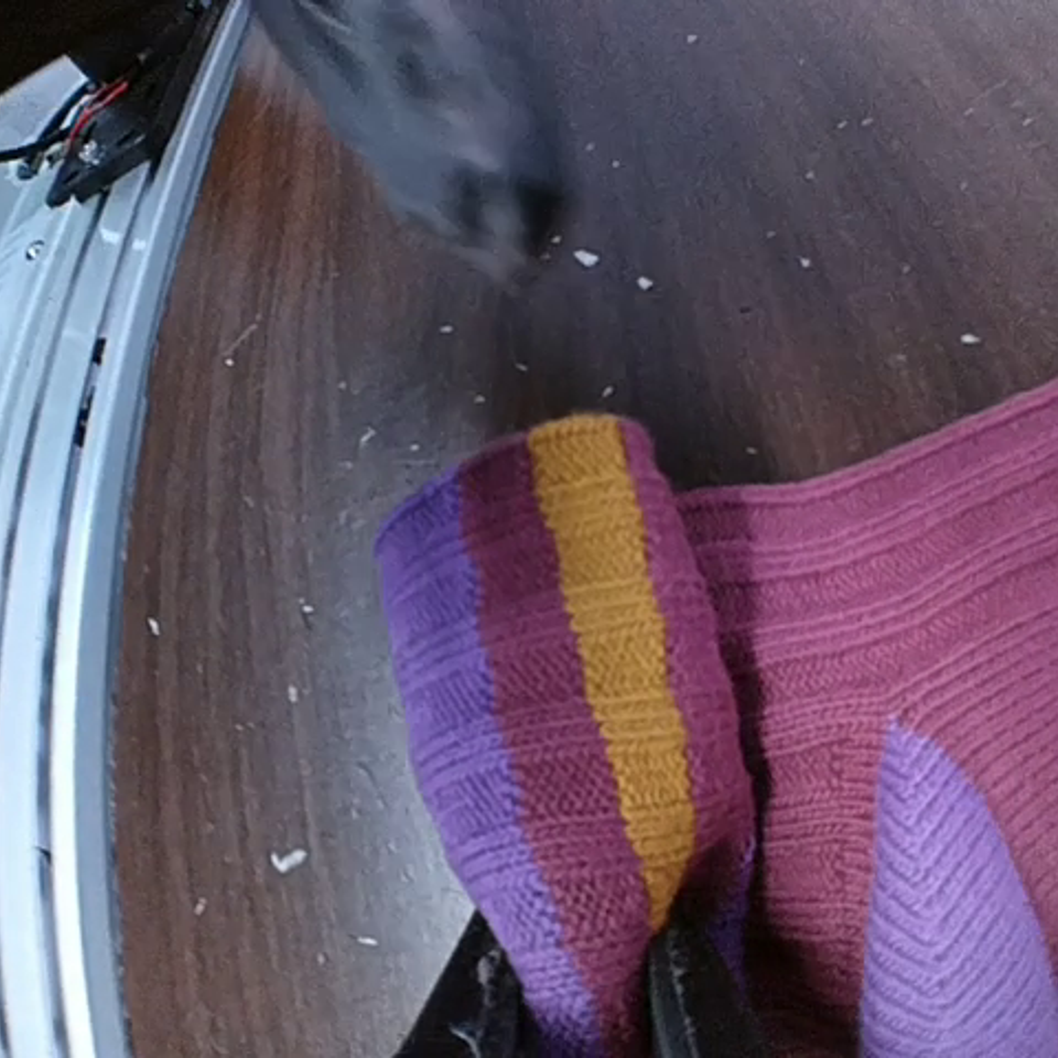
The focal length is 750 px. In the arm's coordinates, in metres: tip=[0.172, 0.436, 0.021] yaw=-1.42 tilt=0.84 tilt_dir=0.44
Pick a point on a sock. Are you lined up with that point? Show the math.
Sock: at (920, 715)
Spot straight below the gripper: (585, 926)
Gap right in the picture ≈ 0.048 m
Gap up in the picture ≈ 0.027 m
Picture right, in the arm's axes = (cos(yaw), sin(yaw)) = (cos(-1.42), sin(-1.42)) = (0.150, -0.989)
Picture up, in the arm's axes = (-sin(yaw), cos(yaw)) = (0.989, 0.150)
Move = gap right * picture right + gap up * picture up = 0.048 * (0.150, -0.989) + 0.027 * (0.989, 0.150) = (0.034, -0.043) m
Target = tip + move = (0.172, 0.436) + (0.034, -0.043) = (0.206, 0.393) m
Length of the move = sqrt(0.034^2 + (-0.043)^2) = 0.055 m
Lined up (within 0.02 m)? 0.055 >= 0.02, so no
